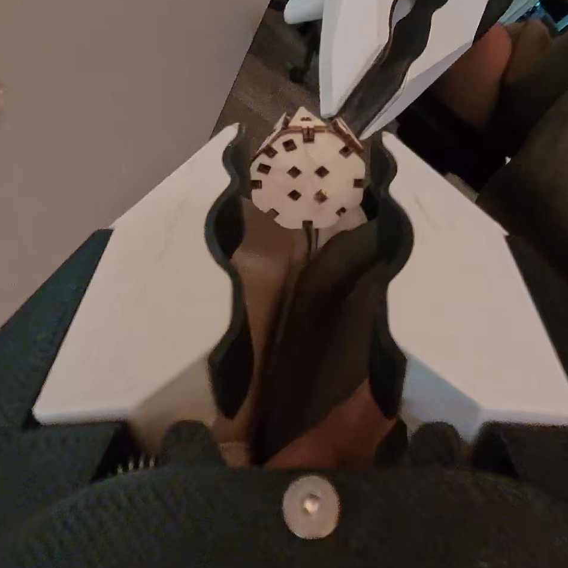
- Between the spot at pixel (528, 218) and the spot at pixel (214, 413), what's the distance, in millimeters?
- 224 millimeters
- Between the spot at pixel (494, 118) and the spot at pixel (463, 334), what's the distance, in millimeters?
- 373 millimeters
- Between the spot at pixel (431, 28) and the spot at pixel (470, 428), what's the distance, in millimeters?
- 125 millimeters
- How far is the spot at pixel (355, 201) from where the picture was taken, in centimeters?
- 13.6 centimeters
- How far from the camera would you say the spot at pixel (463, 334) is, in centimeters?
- 7.5 centimeters
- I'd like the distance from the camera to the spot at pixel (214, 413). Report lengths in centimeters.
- 7.8 centimeters
